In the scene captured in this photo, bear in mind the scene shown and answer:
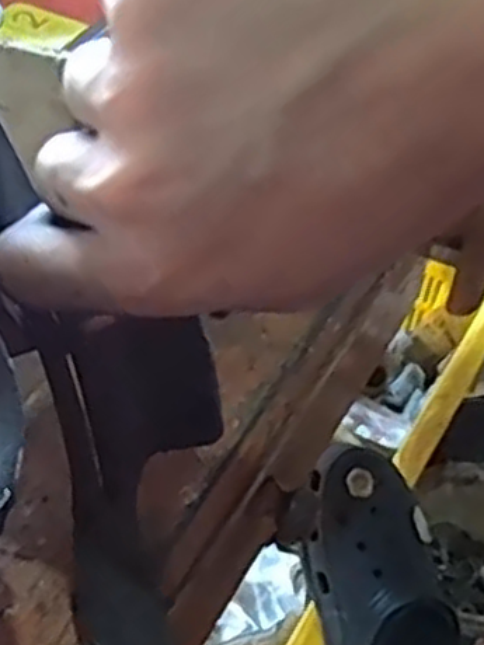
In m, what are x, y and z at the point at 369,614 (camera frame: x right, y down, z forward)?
(0.095, 0.219, 0.697)

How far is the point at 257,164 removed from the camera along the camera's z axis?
194 millimetres

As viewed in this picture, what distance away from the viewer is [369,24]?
19.1cm

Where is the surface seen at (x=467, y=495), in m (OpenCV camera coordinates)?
(0.275, 0.215, 1.174)

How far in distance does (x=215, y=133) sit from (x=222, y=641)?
0.673 meters

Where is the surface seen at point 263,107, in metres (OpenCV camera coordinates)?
(0.003, -0.041, 0.191)

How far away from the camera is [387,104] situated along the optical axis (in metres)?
0.194

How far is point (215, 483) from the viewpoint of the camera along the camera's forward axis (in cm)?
31.7

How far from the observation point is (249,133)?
19.2 centimetres

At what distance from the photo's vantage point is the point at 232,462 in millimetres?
324

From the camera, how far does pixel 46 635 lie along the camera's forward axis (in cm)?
26.9

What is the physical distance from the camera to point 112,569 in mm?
263

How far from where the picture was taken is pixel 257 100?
19.0 cm
